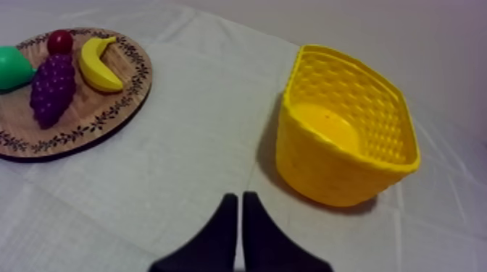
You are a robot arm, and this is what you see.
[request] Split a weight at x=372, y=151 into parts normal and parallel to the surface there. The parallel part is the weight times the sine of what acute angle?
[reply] About 71 deg.
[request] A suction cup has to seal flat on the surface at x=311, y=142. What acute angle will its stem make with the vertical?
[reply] About 85 deg.
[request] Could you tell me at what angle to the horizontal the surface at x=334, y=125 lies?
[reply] About 6 deg.
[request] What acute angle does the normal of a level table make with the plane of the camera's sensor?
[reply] About 45 deg.
